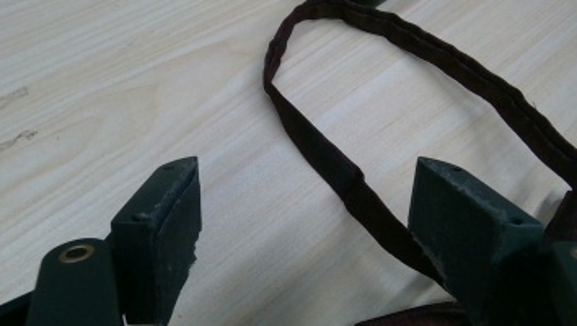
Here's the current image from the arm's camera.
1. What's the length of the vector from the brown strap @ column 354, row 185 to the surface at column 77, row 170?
roughly 118mm
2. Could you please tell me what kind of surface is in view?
A pale wood-grain surface
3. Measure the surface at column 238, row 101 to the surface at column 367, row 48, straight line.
roughly 78mm
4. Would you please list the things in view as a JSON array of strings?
["gripper jaws", "strap", "wood-grain surface"]
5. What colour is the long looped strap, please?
Dark brown
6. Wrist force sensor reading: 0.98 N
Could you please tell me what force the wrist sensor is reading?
The wrist force sensor is reading 0.98 N.
